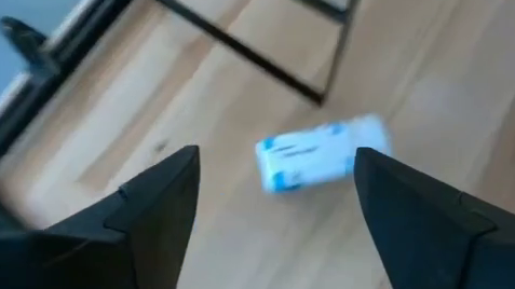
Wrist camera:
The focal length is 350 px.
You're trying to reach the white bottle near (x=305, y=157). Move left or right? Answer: Right.
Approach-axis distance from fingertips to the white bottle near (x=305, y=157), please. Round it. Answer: About 10 cm.
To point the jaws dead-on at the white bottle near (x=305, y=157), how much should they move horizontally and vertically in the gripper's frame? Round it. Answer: Right: 2 cm; down: 5 cm.
